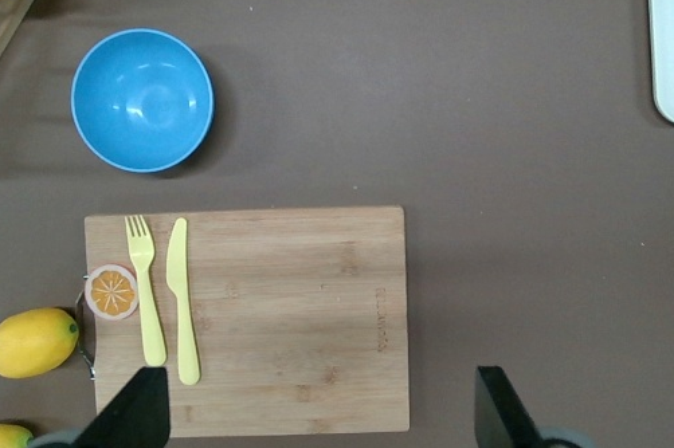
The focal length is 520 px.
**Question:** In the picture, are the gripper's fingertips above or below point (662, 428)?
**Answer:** The gripper's fingertips appear above point (662, 428) in the picture.

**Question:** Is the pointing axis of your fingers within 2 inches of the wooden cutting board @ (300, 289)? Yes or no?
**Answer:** No

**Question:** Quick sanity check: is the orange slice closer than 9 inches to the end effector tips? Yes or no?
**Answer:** No

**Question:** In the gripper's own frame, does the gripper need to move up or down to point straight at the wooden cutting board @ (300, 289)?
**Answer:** Shift down.

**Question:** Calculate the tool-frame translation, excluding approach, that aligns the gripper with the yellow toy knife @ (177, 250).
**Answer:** It's 6.8 inches to the left and 1.6 inches down.

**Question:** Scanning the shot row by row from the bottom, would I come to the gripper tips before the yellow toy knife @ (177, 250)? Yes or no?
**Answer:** Yes.

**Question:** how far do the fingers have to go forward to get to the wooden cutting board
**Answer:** About 14.4 inches, forward only.

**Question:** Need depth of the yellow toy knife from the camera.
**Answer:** 20.9 inches or so.

